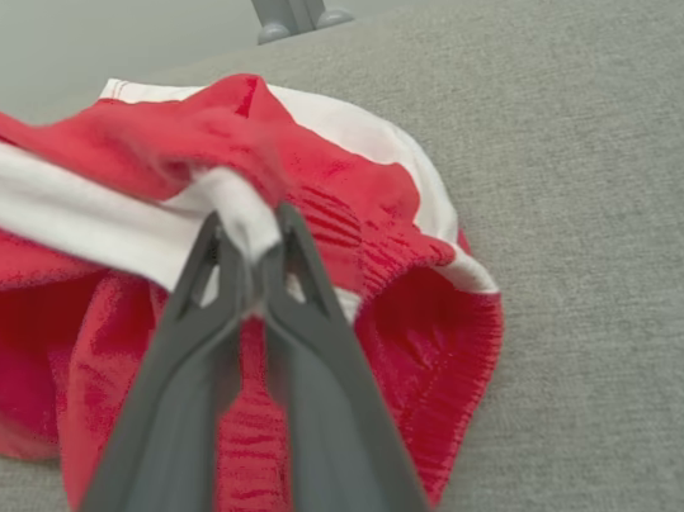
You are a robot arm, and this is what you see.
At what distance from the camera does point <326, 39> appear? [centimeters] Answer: 35.3 centimeters
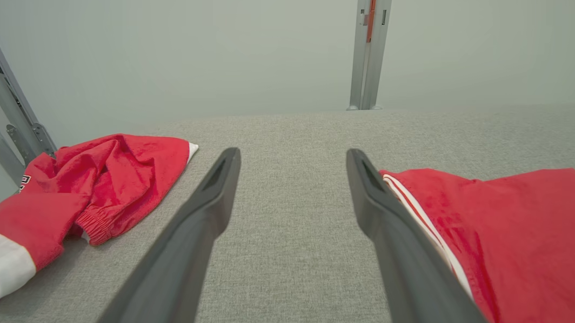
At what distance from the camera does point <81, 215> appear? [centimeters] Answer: 24.5 centimeters
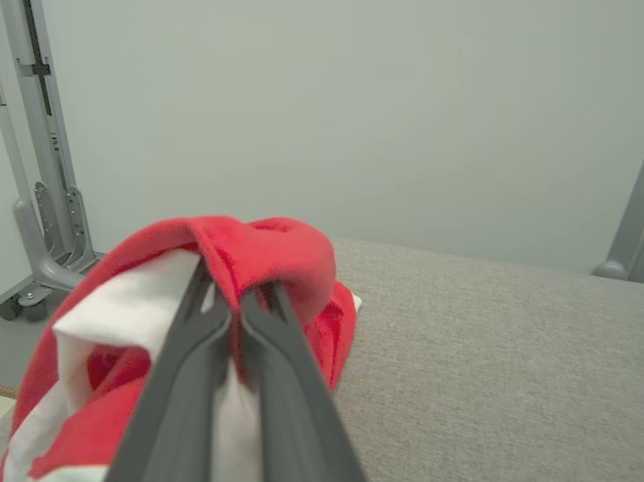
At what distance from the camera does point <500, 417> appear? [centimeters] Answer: 29.0 centimeters
